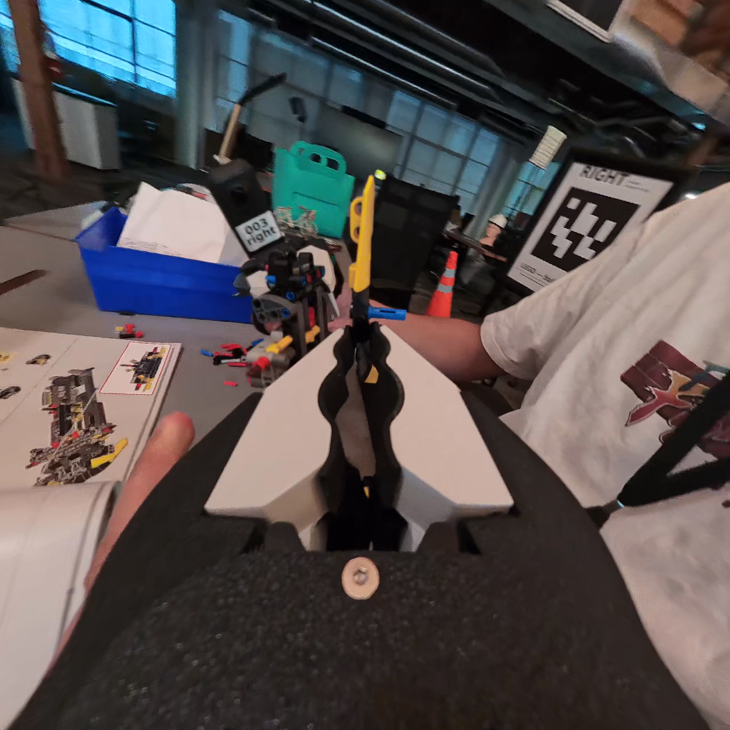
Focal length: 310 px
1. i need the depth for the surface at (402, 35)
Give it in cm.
433.0 cm.
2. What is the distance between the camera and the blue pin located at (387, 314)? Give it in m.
0.154 m.
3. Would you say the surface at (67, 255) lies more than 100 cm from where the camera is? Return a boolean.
False
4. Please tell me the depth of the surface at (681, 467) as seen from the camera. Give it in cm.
24.9 cm.
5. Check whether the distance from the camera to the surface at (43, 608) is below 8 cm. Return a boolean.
False
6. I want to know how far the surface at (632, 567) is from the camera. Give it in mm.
243 mm.
